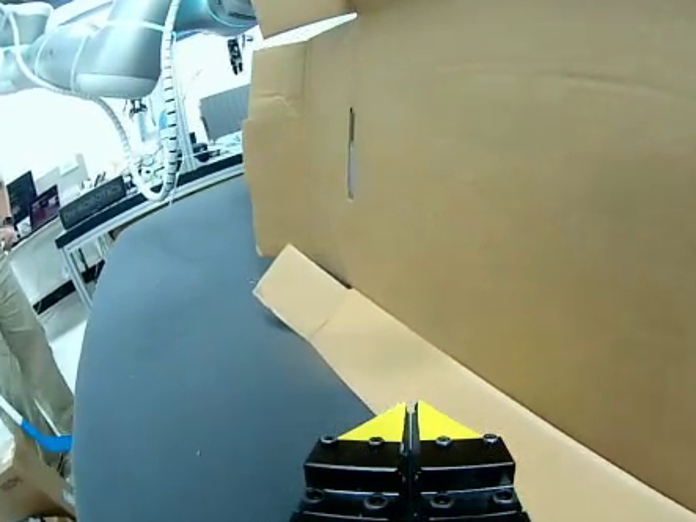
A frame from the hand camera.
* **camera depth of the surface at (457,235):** 4 in
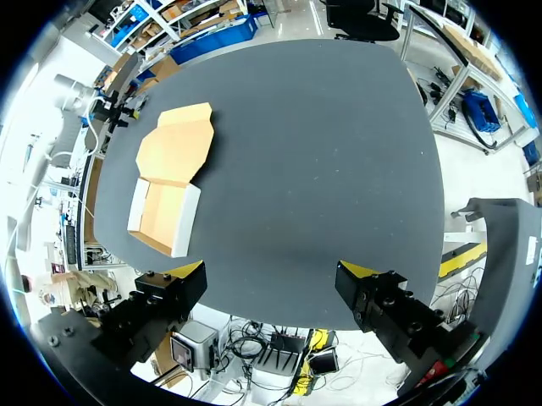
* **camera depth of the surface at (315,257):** 10 in
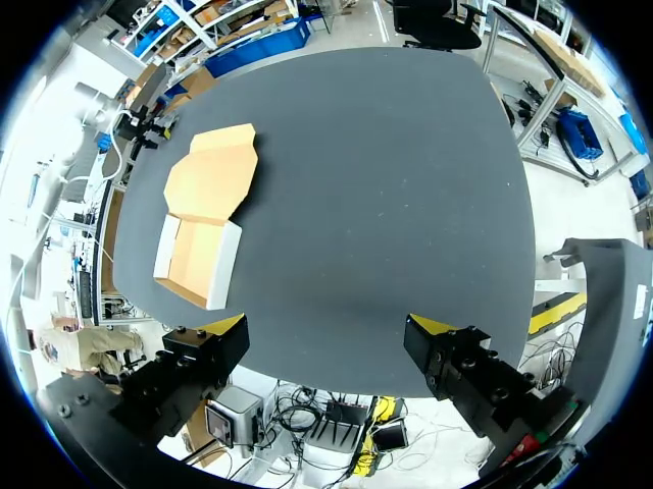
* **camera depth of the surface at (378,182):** 11 in
